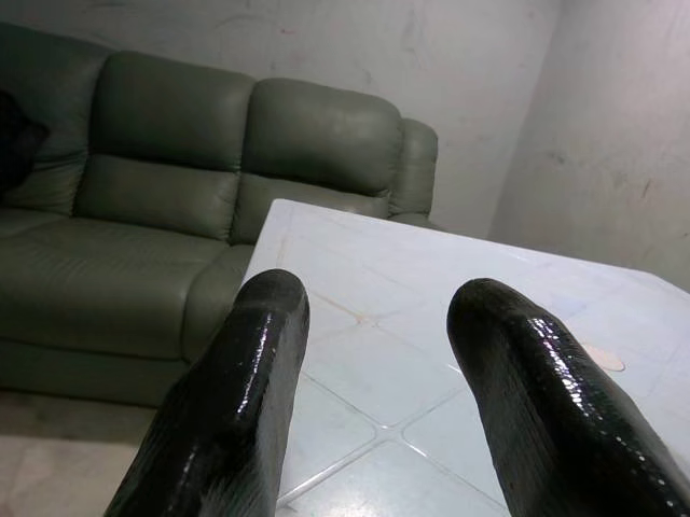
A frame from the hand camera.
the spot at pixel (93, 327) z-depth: 915 mm
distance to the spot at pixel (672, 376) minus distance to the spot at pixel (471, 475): 191 mm
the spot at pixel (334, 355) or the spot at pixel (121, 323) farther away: the spot at pixel (121, 323)
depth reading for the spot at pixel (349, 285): 510 mm
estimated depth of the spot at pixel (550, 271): 782 mm
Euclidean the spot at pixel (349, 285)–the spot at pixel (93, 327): 689 mm
